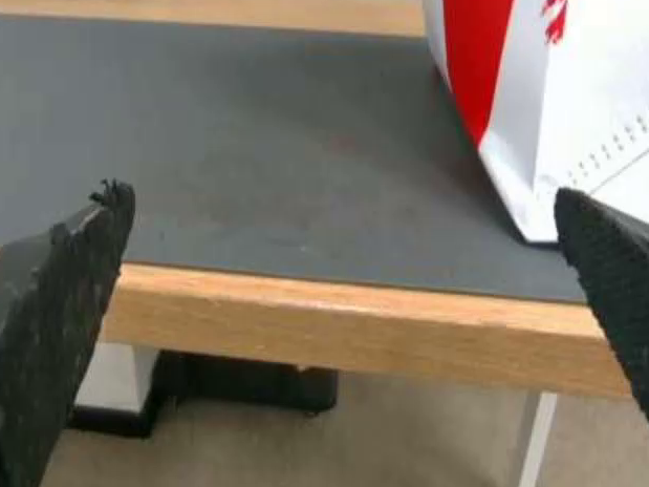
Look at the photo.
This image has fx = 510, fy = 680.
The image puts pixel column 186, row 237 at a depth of 248 mm.
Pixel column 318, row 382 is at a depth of 1218 mm.
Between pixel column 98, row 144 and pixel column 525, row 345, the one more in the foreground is pixel column 525, row 345.
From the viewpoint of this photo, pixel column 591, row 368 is 221 mm away.
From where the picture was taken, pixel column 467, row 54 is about 254 mm away.
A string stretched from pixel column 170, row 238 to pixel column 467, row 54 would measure 162 mm.
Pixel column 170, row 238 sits 248 mm from the camera.
